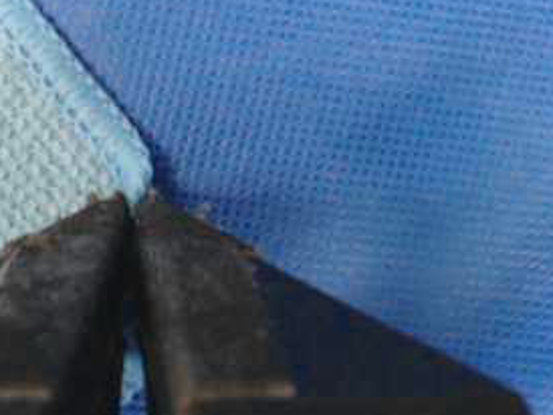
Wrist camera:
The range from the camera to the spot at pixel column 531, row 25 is 158 mm.
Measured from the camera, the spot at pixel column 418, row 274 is 157 mm away.
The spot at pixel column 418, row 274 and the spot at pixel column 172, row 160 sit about 34 mm from each other.
